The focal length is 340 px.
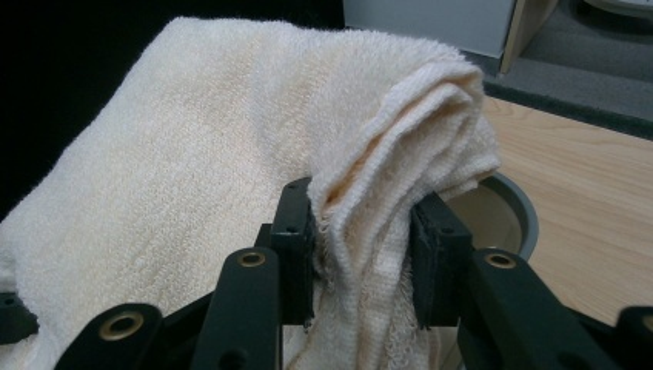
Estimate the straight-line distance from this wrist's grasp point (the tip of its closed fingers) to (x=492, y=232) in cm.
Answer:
13.0

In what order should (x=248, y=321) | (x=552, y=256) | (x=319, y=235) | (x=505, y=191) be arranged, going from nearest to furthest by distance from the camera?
(x=248, y=321)
(x=319, y=235)
(x=505, y=191)
(x=552, y=256)

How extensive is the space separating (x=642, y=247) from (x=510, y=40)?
1.17 m

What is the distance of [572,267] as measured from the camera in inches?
9.18

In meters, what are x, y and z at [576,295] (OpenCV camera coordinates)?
(0.168, 0.073, 0.222)

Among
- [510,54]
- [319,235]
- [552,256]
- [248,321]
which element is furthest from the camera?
[510,54]

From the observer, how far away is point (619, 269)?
22.7cm

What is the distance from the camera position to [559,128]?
0.32 m

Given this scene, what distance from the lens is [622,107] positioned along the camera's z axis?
105.6 cm

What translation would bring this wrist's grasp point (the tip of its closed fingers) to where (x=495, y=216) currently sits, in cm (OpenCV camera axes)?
(9.1, 1.0, 8.3)

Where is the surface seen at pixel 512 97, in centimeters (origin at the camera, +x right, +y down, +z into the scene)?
(68.6, -32.3, 121.9)

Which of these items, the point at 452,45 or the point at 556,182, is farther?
the point at 452,45

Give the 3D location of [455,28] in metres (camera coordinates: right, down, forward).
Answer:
(0.495, -0.599, 1.265)

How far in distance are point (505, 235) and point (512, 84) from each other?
1.25 meters

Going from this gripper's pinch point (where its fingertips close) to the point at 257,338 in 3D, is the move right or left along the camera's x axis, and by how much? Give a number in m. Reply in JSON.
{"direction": "left", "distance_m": 0.019}

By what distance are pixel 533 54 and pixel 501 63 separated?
0.17 meters

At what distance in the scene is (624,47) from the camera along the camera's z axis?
122.6 centimetres

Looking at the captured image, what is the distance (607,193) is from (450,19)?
3.932ft

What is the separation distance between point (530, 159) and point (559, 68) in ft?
3.99

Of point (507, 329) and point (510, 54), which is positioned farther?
point (510, 54)

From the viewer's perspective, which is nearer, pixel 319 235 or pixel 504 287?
pixel 504 287

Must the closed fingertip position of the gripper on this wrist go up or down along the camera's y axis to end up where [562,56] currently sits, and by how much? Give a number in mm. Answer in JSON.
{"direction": "up", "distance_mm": 501}

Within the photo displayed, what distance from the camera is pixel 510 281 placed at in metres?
0.06

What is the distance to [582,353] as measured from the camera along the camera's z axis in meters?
0.05

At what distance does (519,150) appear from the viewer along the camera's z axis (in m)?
0.31

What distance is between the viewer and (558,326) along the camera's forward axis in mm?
50

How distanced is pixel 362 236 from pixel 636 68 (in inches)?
61.66
